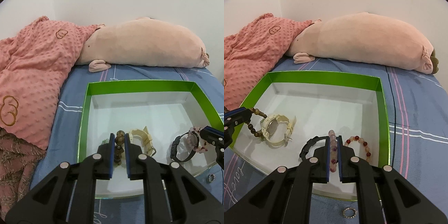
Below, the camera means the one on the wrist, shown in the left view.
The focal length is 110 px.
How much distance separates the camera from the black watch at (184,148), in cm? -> ~18 centimetres.
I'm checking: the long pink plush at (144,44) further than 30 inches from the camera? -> No.
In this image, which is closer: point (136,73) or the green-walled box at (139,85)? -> The green-walled box at (139,85).
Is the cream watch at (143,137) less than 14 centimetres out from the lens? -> No.
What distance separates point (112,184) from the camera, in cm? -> ~15 centimetres.
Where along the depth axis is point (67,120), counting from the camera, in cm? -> ~25 centimetres.
